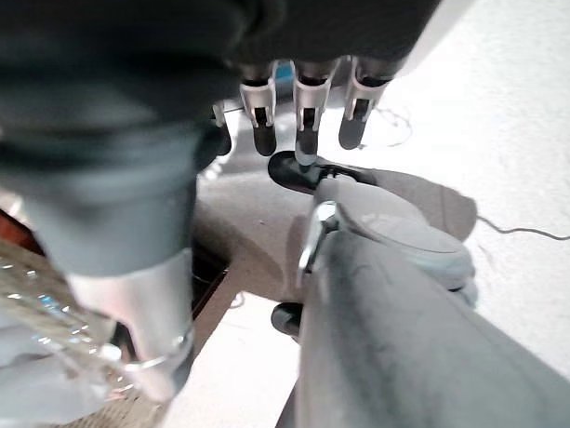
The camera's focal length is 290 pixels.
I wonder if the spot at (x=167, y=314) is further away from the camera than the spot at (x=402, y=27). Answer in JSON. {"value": true}
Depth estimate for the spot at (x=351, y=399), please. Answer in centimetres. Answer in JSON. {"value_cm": 8.1}
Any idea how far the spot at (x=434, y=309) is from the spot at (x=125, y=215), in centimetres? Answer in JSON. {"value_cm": 10.0}
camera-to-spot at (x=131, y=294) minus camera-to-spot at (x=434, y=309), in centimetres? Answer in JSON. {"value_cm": -2.2}
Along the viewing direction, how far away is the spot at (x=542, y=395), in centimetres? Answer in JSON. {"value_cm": 7.2}
